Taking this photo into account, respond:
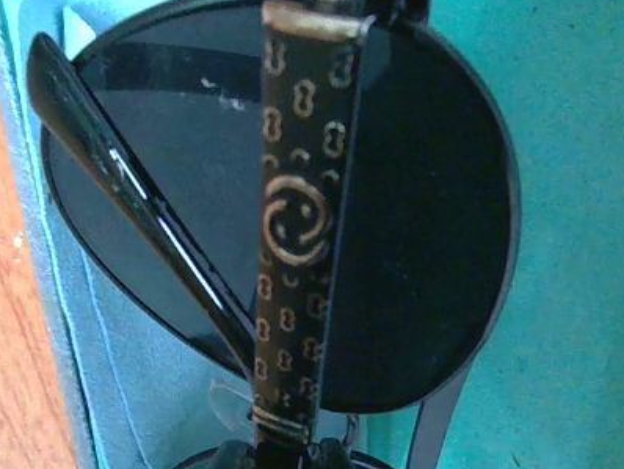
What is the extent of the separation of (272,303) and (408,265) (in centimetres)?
1.7

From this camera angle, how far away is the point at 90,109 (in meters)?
0.060

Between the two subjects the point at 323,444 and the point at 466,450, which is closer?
the point at 323,444

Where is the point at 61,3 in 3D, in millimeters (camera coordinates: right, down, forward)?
(-38, -35, 90)

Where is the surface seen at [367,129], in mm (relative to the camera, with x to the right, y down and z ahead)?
(5, -10, 62)

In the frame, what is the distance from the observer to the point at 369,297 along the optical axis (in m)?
0.073

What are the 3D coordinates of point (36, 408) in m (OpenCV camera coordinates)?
(-0.055, 0.035, 0.118)

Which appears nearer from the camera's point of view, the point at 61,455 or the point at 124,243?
the point at 124,243

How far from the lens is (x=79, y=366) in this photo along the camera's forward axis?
10.1 cm

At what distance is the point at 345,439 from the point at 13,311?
2.57 inches

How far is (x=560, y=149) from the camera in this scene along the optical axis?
0.098 meters

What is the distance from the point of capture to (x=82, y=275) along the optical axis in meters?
0.097

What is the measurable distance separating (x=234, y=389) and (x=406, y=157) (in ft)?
0.261

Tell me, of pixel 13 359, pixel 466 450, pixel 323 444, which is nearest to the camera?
pixel 323 444

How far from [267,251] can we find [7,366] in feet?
0.254

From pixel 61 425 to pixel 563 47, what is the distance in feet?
0.376

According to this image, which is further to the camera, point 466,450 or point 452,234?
point 466,450

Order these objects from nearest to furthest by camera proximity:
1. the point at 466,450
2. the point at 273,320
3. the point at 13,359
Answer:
the point at 273,320
the point at 13,359
the point at 466,450

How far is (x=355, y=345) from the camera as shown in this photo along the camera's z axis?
3.06 inches

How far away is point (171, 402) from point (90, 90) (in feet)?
0.255

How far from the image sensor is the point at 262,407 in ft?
0.238

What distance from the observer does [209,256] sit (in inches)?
2.76

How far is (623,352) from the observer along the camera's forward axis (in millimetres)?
95
